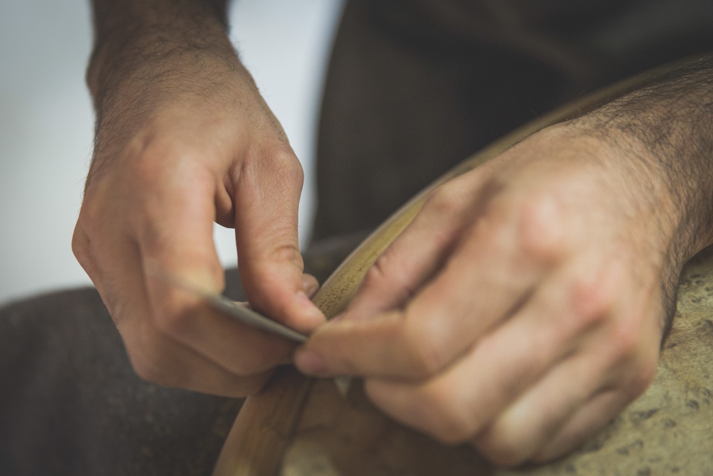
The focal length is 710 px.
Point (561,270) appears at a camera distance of 23.5 cm.
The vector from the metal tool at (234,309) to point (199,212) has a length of 5.2 cm.
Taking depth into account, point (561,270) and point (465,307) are 3.6 cm apart.
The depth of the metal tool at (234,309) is 22.5 cm.
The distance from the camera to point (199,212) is 26.1 cm.
